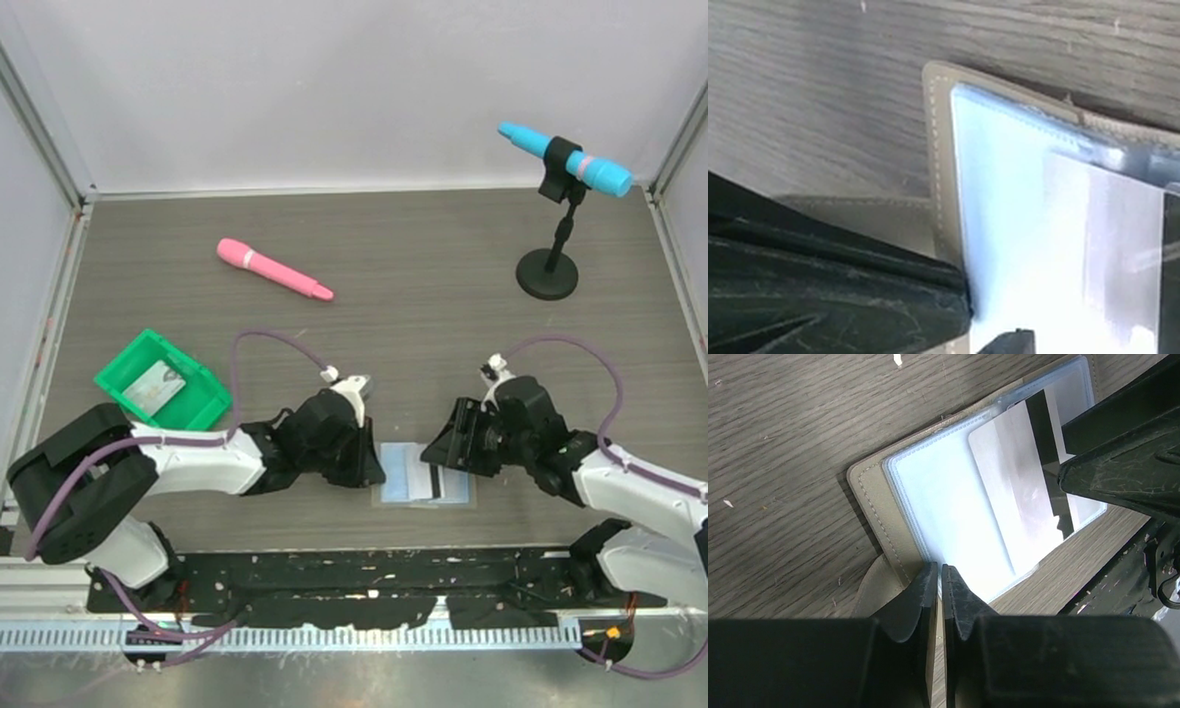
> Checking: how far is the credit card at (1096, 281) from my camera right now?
0.170 m
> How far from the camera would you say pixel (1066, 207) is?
0.174 m
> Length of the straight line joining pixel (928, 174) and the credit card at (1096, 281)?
0.076 m
